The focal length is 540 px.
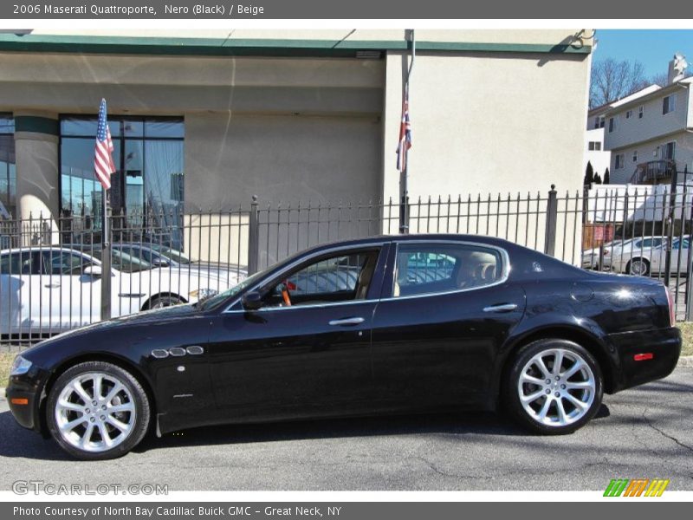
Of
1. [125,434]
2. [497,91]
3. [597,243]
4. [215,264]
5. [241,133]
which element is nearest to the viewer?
[125,434]

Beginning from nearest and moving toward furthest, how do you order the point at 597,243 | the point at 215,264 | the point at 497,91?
the point at 215,264 < the point at 497,91 < the point at 597,243

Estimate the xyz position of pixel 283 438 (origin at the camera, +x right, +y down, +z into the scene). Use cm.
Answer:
(-51, 145, 443)

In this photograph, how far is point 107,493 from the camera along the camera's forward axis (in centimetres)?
360

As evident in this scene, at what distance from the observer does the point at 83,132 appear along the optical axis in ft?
48.9

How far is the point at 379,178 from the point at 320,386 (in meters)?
10.3

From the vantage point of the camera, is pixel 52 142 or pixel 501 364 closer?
pixel 501 364

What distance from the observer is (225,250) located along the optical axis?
14422 mm

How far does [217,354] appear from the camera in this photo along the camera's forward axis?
4086 mm

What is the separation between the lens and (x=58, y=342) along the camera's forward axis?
4.18m

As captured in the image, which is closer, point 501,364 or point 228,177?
point 501,364

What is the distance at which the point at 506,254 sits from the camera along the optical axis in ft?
14.9

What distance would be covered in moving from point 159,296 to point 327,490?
5305mm

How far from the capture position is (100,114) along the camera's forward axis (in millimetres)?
9016

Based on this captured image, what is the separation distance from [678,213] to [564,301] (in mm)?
21203

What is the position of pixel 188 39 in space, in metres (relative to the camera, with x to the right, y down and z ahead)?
(-3.48, -4.86, 12.01)

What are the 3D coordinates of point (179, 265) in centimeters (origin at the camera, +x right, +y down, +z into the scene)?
(-246, 8, 802)

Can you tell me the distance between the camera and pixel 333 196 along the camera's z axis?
14.3 meters

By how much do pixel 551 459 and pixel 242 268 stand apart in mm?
6449

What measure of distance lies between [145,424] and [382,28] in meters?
10.2

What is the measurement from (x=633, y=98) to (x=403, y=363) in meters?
40.3

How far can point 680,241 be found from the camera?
8289 millimetres

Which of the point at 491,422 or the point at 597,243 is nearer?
the point at 491,422
